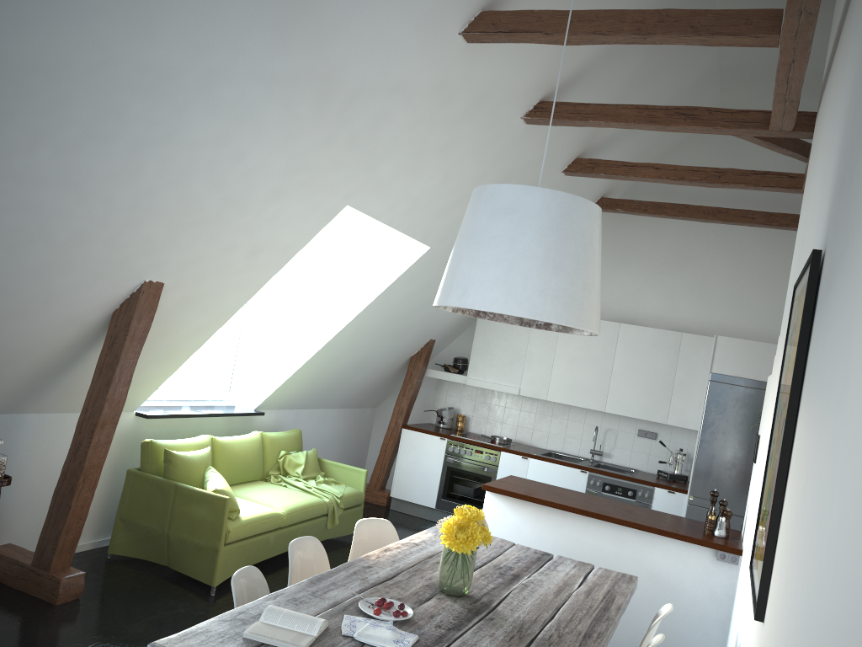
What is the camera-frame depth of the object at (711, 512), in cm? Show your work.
Edge pixels: (718, 491), (710, 534)
Actual size across the view ≈ 28.7 cm
Size in pixels = sqrt((718 - 710)^2 + (534 - 491)^2) = 44 px
Focal length ≈ 750 px
Depth = focal length * actual size / size in pixels = 750 * 28.7 / 44 = 489.2 cm
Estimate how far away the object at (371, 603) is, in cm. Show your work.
Edge pixels: (355, 596), (392, 602)
Actual size across the view ≈ 13.9 cm
Size in pixels = sqrt((392 - 355)^2 + (602 - 596)^2) = 37 px
Depth = focal length * actual size / size in pixels = 750 * 13.9 / 37 = 281.8 cm
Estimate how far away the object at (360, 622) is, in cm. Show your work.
Edge pixels: (344, 615), (378, 621)
Actual size across the view ≈ 11.9 cm
Size in pixels = sqrt((378 - 344)^2 + (621 - 615)^2) = 35 px
Depth = focal length * actual size / size in pixels = 750 * 11.9 / 35 = 255.0 cm
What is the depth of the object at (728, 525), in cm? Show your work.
Edge pixels: (726, 508), (729, 537)
Actual size across the view ≈ 18.9 cm
Size in pixels = sqrt((729 - 726)^2 + (537 - 508)^2) = 29 px
Depth = focal length * actual size / size in pixels = 750 * 18.9 / 29 = 488.8 cm
